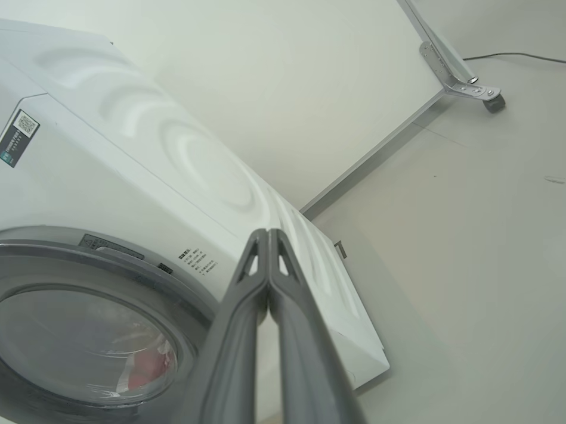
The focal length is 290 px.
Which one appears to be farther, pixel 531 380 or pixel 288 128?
pixel 288 128

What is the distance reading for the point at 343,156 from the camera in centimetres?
97.7

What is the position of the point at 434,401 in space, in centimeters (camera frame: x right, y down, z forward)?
(24.8, 31.1, 47.6)

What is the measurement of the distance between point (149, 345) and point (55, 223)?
1.015 feet

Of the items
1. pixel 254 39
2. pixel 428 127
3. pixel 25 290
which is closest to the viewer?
pixel 25 290

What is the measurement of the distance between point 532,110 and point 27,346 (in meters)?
1.177

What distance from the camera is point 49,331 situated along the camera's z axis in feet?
1.504

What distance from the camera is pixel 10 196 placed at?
306 mm

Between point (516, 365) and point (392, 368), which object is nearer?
point (516, 365)

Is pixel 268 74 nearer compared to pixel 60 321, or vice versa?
pixel 60 321

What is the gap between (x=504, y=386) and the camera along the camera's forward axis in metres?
0.433

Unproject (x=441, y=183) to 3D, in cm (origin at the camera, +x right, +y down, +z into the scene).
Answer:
(40.7, -7.4, 80.4)

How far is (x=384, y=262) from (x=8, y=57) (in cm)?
77.4

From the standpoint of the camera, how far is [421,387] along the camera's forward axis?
0.503 m

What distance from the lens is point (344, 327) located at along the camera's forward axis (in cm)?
51.7

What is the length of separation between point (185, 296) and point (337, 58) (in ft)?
2.488

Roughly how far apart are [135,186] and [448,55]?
3.128ft

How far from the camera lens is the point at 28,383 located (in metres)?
0.450

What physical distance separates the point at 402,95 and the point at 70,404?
1.106 m

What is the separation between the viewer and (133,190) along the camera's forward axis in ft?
1.069

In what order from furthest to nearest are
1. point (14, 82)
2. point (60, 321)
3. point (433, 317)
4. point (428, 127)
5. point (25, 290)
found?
point (428, 127) → point (433, 317) → point (60, 321) → point (25, 290) → point (14, 82)

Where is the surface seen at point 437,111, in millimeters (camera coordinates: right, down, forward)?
(501, -329, 1029)

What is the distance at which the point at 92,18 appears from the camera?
69.9 cm
